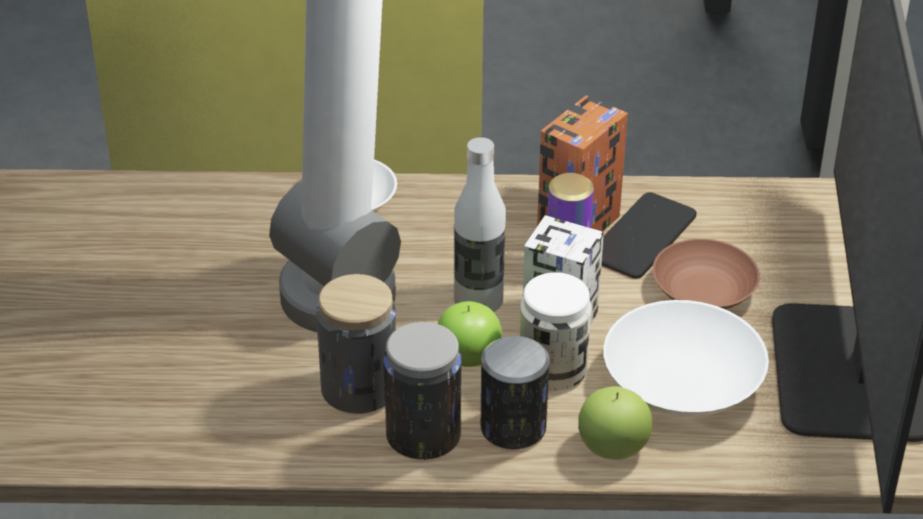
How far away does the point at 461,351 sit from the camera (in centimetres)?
207.0

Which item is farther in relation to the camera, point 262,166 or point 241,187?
point 262,166

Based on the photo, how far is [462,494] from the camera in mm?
1965

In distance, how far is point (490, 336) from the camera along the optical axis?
6.803 ft

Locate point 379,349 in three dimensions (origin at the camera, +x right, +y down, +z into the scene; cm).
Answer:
(-9.0, 9.9, 199.2)

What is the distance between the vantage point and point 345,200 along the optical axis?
6.781ft

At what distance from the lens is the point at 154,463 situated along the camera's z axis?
1.991 meters

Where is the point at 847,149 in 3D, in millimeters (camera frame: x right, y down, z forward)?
(462, -132, 2171)

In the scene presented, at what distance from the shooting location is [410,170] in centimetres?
344.0

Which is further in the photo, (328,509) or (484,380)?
(328,509)

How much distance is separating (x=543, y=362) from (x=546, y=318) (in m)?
0.070

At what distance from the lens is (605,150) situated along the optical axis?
2.216 meters

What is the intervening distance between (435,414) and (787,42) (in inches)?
99.78

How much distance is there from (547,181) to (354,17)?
0.409m

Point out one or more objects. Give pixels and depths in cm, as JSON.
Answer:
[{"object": "box", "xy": [587, 155], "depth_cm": 218.2}]

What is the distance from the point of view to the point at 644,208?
7.642ft

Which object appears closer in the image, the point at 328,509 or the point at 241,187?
the point at 241,187

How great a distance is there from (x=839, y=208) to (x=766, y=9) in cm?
224.3
